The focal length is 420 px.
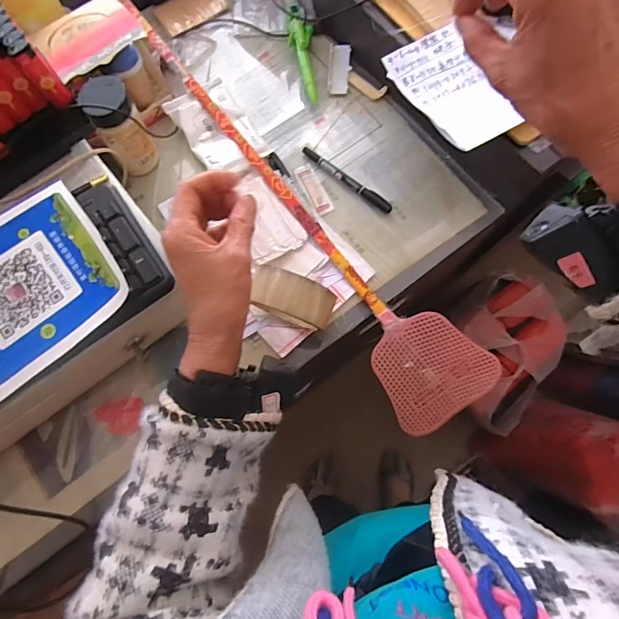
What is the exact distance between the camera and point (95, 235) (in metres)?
0.371

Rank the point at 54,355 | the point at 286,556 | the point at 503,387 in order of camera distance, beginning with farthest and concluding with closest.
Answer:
the point at 503,387 → the point at 54,355 → the point at 286,556

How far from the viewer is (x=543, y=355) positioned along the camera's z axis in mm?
1044

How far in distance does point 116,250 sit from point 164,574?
26.5 cm

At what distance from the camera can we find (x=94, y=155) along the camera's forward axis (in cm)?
42.5

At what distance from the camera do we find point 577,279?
262mm

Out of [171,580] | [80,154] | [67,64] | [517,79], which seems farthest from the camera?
[67,64]

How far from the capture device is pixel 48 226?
1.226ft

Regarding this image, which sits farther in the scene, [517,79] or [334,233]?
[334,233]

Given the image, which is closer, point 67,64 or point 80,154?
point 80,154

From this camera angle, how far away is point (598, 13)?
8.15 inches

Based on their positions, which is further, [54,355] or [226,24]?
[226,24]

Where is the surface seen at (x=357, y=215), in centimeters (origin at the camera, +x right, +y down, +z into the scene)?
(5.9, -11.9, 54.0)

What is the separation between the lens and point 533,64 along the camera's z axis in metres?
0.225

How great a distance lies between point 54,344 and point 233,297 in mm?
186

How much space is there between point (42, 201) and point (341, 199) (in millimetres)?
335

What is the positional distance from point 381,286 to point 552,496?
33.95 inches

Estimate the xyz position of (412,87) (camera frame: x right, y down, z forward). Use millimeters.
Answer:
(113, -245, 478)

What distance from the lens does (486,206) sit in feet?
1.775

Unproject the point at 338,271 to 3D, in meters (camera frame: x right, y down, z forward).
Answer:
(0.033, -0.045, 0.512)

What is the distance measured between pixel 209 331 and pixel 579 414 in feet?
3.202

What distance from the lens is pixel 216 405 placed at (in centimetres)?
29.8

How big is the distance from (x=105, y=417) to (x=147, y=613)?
0.243 m
